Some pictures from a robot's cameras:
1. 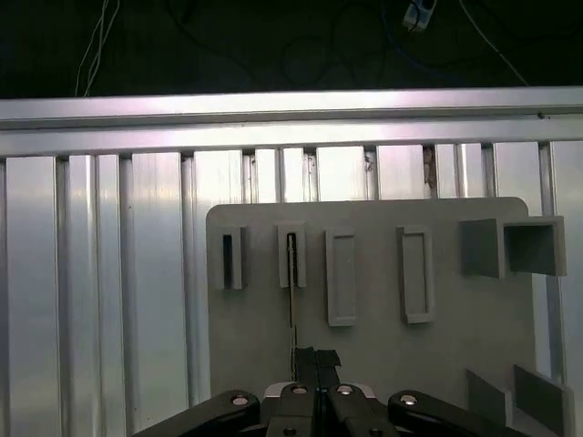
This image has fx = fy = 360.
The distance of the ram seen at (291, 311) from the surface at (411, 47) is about 1.118 m.
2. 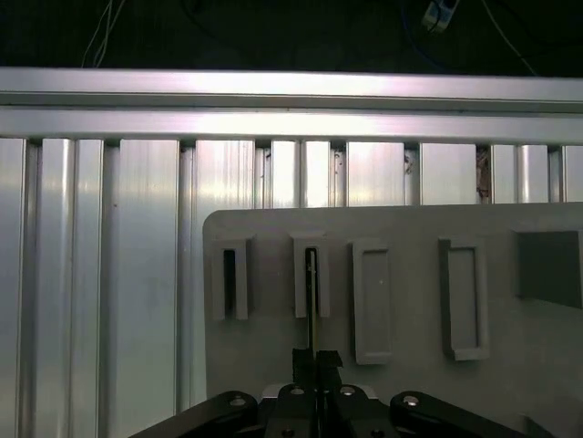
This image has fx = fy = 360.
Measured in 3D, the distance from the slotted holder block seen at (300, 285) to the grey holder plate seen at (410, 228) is 0.064 m.
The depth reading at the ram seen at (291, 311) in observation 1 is 0.220 m.
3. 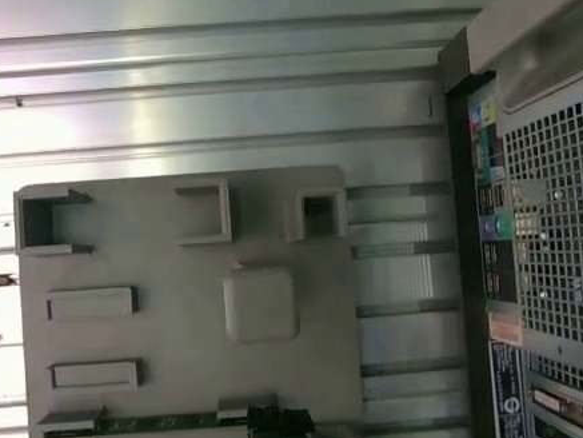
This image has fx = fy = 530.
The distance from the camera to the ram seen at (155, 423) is 0.324 m.
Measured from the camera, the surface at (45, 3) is 0.347 m away.
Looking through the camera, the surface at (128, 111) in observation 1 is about 0.231 m away.
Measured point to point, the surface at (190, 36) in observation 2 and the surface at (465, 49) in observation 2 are 0.804 m apart.
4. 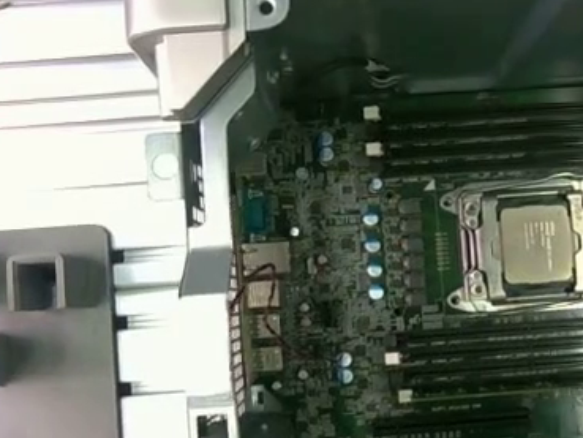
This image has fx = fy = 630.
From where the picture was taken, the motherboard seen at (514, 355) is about 0.341 m away.
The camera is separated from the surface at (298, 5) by 0.233 m.
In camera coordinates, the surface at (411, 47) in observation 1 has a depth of 1.093 m.
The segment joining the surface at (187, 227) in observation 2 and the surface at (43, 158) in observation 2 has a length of 0.085 m.
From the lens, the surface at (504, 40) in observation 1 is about 1.105 m away.
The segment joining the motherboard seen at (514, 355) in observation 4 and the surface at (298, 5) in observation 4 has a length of 0.224 m.
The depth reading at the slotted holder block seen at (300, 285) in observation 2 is 0.168 m.
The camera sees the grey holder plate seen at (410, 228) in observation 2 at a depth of 0.183 m.
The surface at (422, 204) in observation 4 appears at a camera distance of 0.356 m.
